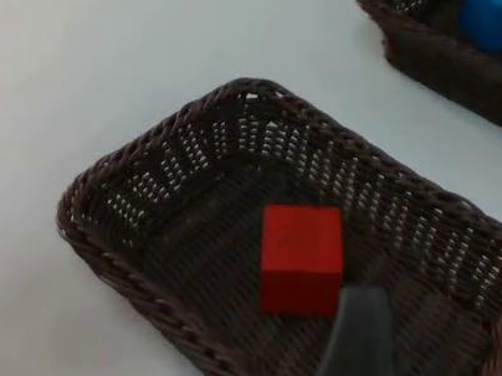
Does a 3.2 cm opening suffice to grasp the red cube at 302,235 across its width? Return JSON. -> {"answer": false}
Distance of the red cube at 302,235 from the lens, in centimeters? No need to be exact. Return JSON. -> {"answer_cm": 47}
